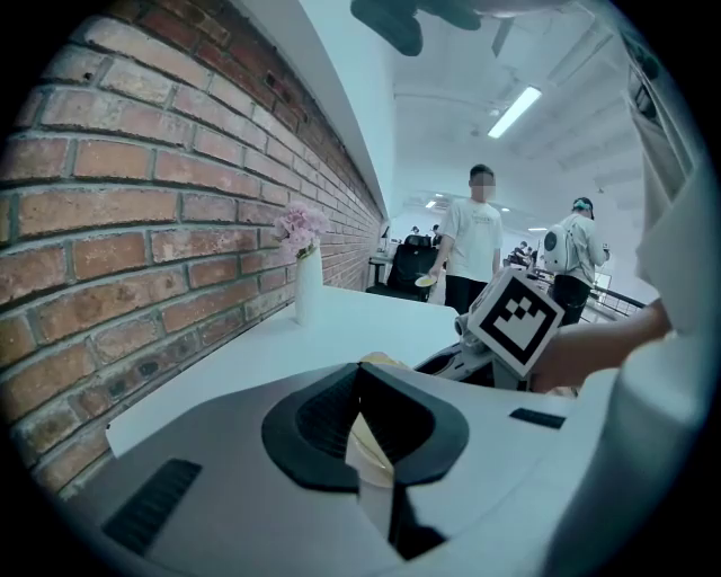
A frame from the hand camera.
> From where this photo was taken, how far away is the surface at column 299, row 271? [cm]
38.2
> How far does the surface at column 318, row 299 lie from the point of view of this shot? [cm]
42.4
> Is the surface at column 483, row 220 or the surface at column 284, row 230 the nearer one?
surface at column 284, row 230
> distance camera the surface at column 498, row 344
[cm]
10.4
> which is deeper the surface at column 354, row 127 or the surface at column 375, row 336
surface at column 354, row 127
